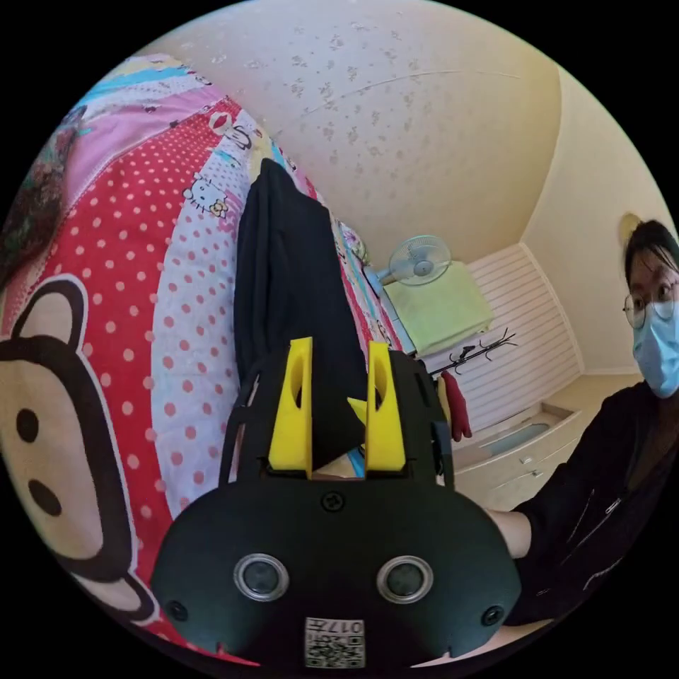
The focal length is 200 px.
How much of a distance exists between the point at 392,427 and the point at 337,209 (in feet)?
4.568

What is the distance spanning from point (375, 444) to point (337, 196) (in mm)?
1359

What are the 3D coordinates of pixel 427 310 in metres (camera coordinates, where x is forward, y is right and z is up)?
(2.014, 0.927, 0.387)

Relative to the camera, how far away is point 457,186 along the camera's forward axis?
107.6cm

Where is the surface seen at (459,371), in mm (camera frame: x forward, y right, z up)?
(2086, 1376, -289)

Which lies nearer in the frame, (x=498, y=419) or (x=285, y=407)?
(x=285, y=407)

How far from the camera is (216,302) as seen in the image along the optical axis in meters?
0.173

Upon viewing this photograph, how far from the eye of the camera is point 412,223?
1.375 meters

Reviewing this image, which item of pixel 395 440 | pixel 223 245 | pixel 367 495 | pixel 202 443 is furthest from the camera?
pixel 223 245

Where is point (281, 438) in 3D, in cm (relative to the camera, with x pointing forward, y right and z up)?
(6.8, -2.3, -3.4)

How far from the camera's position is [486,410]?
1.962m

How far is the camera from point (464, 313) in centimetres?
190.4

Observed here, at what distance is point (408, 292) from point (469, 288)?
28.04 inches

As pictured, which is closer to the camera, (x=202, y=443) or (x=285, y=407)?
(x=285, y=407)

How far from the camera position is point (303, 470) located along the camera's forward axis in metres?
0.060

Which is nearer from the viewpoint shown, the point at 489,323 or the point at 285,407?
the point at 285,407

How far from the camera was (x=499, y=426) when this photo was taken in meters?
1.865

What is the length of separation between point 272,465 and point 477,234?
2.499m

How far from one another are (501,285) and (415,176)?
6.181ft

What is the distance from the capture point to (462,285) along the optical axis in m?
1.929

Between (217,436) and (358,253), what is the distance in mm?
1322

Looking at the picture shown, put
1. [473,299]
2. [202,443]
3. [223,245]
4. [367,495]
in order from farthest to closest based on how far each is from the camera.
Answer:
[473,299]
[223,245]
[202,443]
[367,495]

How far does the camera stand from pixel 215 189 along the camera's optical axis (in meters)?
0.204
